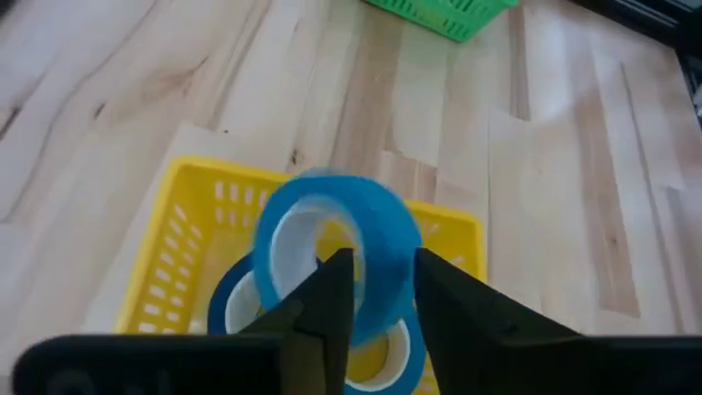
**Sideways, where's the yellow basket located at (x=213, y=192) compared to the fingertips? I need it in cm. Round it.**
left by 8

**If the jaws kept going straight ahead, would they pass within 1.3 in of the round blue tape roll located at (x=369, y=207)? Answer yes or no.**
Yes.

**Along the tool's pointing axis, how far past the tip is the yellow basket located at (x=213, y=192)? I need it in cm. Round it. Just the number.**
6

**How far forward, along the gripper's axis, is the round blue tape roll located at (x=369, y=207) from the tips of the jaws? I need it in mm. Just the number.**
15

